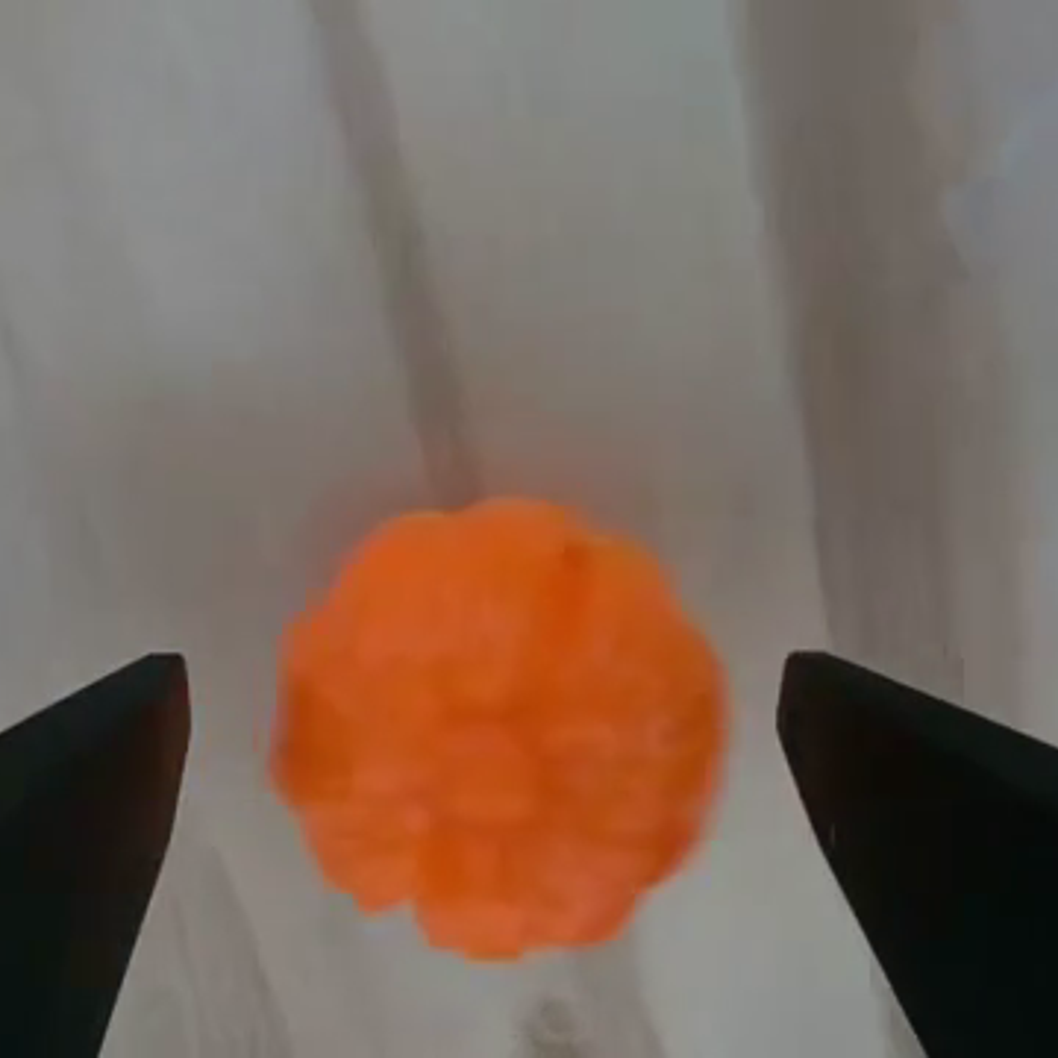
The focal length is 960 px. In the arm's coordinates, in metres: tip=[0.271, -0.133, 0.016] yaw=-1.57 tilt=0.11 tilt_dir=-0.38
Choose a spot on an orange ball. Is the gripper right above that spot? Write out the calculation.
Orange ball: pixel (501, 730)
Going straight down, the gripper lands at: (495, 703)
Error right in the picture ≈ -0.001 m
Error up in the picture ≈ 0.004 m
Picture right, in the arm's axes = (cos(yaw), sin(yaw)) = (cos(-1.57), sin(-1.57)) = (0.001, -1.000)
Picture up, in the arm's axes = (-sin(yaw), cos(yaw)) = (1.000, 0.001)
Move = error right × picture right + error up × picture up = -0.001 × (0.001, -1.000) + 0.004 × (1.000, 0.001) = (0.004, 0.001) m
New position = tip + move = (0.271, -0.133) + (0.004, 0.001) = (0.275, -0.132) m
Length of the move = √(0.004² + 0.001²) = 0.004 m
Lined up (within 0.02 m)? 0.004 < 0.02, so yes
